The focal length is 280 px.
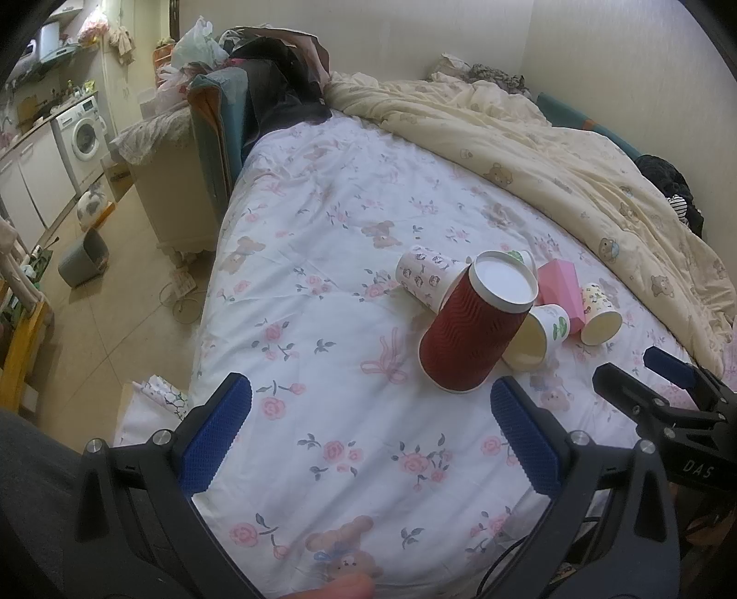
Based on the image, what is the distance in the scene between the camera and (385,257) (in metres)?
0.377

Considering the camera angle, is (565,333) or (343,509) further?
(565,333)

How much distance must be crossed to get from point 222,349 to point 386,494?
0.195 m

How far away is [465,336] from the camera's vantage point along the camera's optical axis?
21.9 cm

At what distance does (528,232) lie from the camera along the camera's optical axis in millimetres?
457

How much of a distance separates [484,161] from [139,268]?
1292mm

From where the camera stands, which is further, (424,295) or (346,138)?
(346,138)

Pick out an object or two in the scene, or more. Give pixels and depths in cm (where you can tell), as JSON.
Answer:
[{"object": "patterned cup", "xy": [425, 279], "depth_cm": 29.8}, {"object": "washing machine", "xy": [85, 136]}, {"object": "grey bin", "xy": [83, 258]}]

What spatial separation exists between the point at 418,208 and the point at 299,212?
0.660ft

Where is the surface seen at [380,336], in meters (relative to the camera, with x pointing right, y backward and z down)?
(0.011, -0.298, 0.043)

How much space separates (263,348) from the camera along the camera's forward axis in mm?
258

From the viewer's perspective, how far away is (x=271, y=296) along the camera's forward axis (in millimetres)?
297

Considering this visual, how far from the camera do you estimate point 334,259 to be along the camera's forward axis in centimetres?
36.6

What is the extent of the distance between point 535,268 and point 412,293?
15.7cm

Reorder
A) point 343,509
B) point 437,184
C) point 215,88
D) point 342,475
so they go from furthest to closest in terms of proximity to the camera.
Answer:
1. point 437,184
2. point 215,88
3. point 342,475
4. point 343,509

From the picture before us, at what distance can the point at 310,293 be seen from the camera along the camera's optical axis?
322mm

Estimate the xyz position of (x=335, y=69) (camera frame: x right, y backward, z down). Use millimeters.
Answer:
(-182, -1130, -1184)

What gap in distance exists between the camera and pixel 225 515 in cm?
14.0
